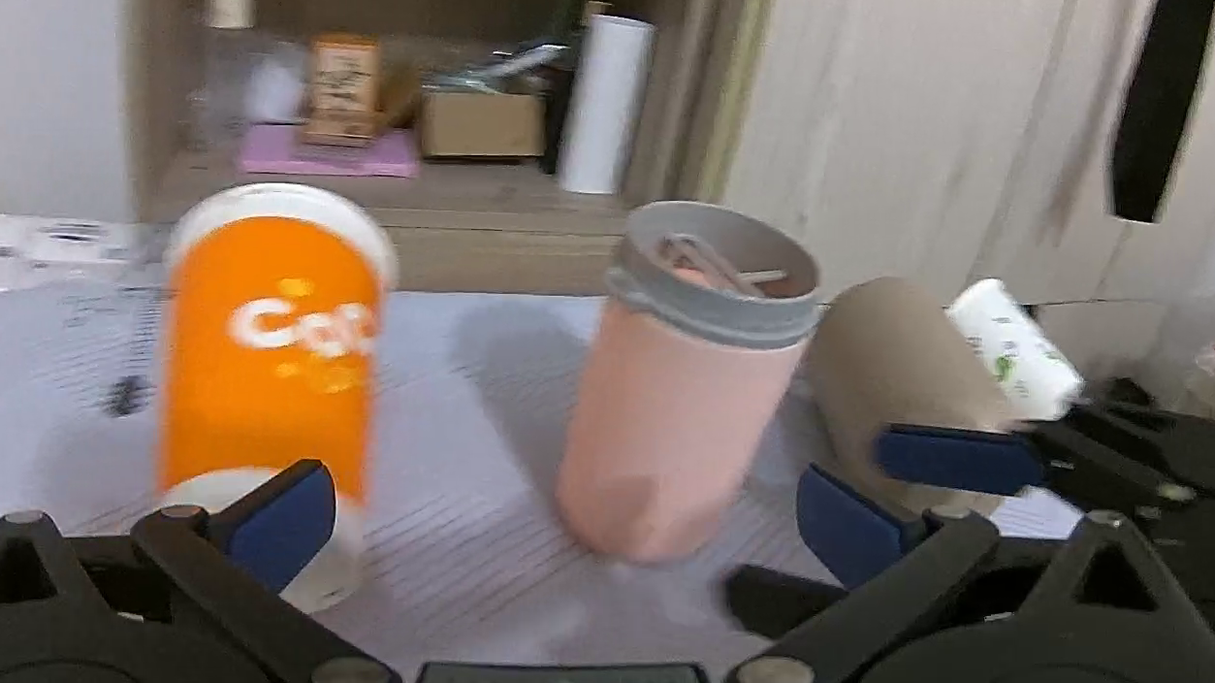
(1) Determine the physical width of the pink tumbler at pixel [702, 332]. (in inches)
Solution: The real width of the pink tumbler at pixel [702, 332] is roughly 2.2 inches.
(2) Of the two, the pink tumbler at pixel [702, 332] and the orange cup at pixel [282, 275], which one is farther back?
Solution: In this photo, of the pink tumbler at pixel [702, 332] and the orange cup at pixel [282, 275], the more distant one is the orange cup.
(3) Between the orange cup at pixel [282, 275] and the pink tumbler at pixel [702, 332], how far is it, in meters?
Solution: The direct distance between the pink tumbler at pixel [702, 332] and the orange cup at pixel [282, 275] works out to 0.131 meters.
